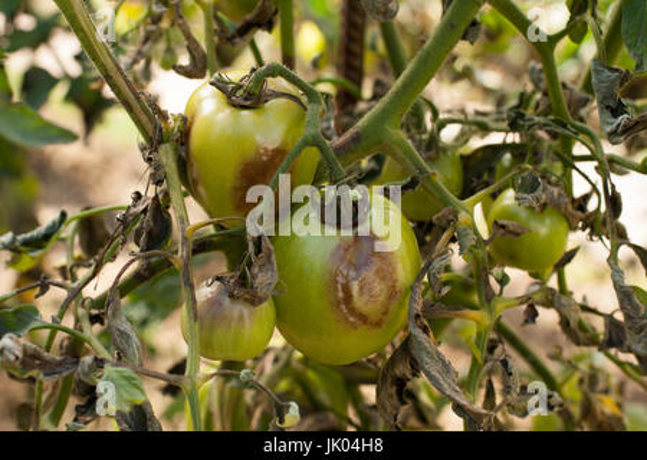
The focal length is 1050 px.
(1) Distance, the large green tomato at pixel [345, 285] to the tomato calyx at pixel [245, 97] (cm)?
Solution: roughly 10.4 cm
(2) which is larger the tomato calyx at pixel [245, 97] or the wilted leaf at pixel [436, 358]
Solution: the wilted leaf
(3) With the gripper opened to 10 cm, will the large green tomato at pixel [345, 285] fit between the fingers?
Solution: yes
(4) If I'm looking through this camera, how far away is the wilted leaf at pixel [436, 358] (cm)?
Solution: roughly 48.4 cm
